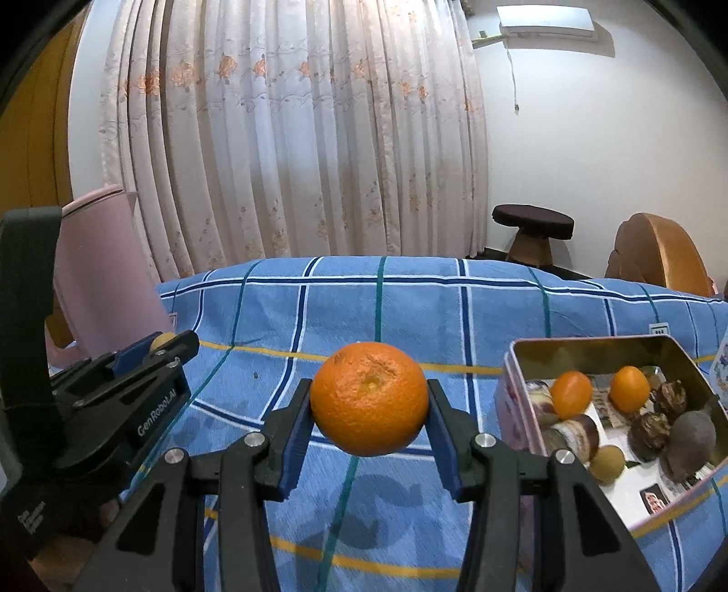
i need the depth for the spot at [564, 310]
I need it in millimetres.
approx. 208mm

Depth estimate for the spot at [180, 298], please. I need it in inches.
approx. 13.3in

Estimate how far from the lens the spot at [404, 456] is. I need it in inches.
approx. 6.4in

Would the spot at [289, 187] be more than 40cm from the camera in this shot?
yes

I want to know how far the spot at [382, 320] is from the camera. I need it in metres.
approx. 0.251m

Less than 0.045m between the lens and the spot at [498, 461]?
no

